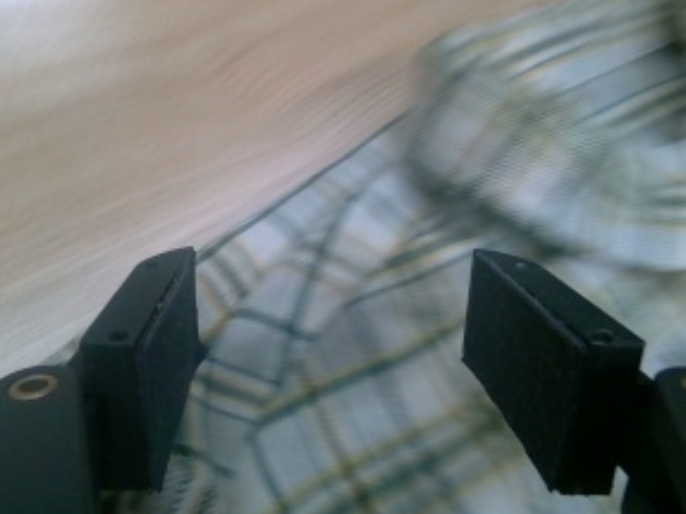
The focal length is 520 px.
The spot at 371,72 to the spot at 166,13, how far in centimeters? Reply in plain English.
It comes to 6.8cm.
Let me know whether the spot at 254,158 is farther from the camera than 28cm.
nope
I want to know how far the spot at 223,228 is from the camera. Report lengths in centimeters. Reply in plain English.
Its depth is about 13.4cm.
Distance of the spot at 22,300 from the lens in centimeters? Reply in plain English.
Its depth is about 11.3cm.
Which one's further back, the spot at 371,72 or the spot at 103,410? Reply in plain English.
The spot at 371,72, it's more distant.
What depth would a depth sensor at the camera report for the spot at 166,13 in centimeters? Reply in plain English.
Its depth is about 15.6cm.
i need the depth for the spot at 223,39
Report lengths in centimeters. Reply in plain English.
I'd estimate 15.8cm.
